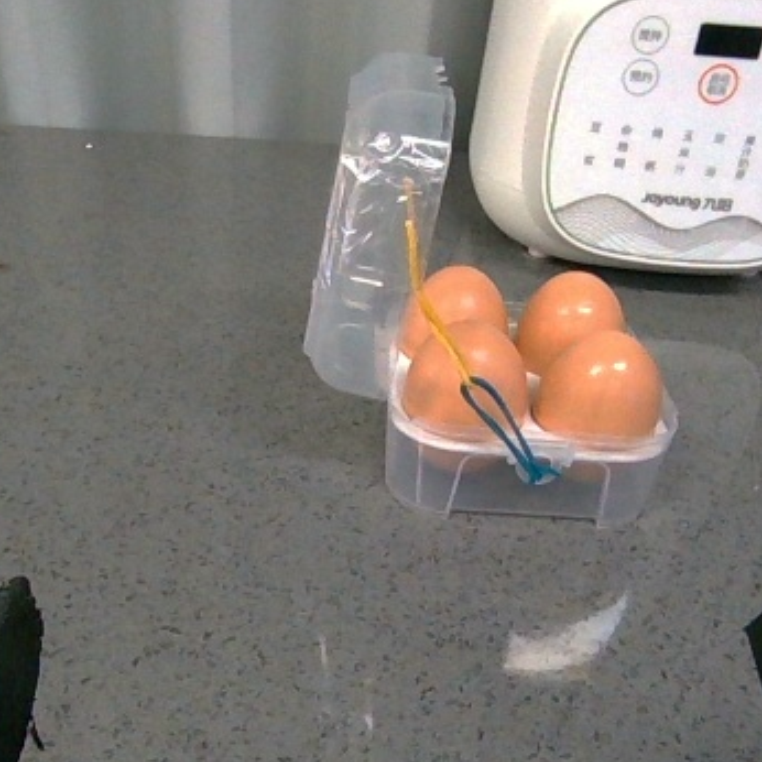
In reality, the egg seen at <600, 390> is 0.040 m wide.
